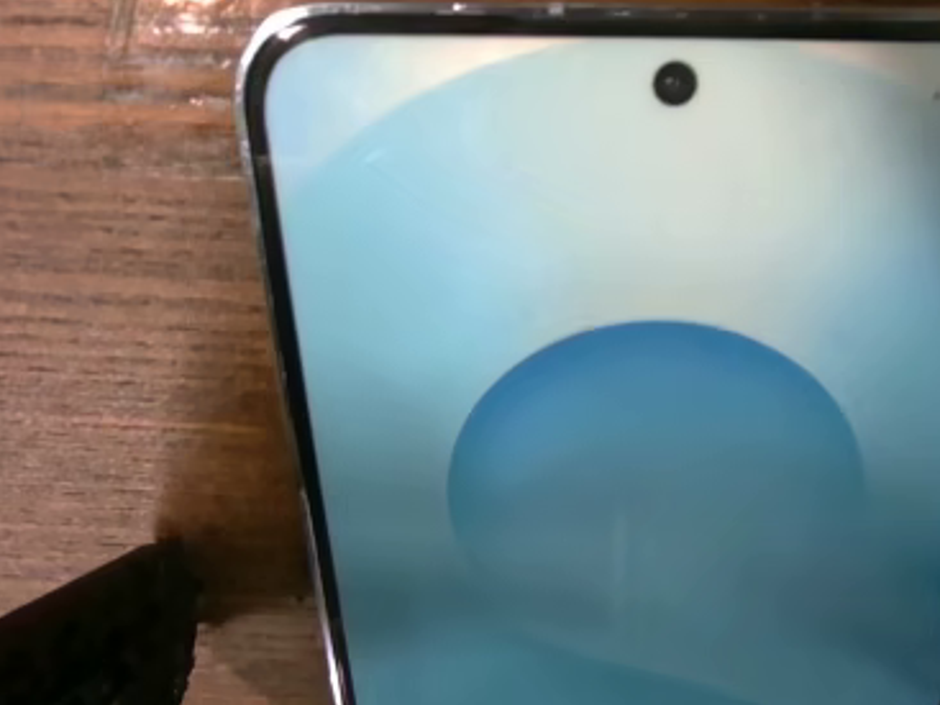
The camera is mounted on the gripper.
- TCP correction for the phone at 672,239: Right by 0.3 inches, then up by 1.8 inches
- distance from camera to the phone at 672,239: 2.8 inches
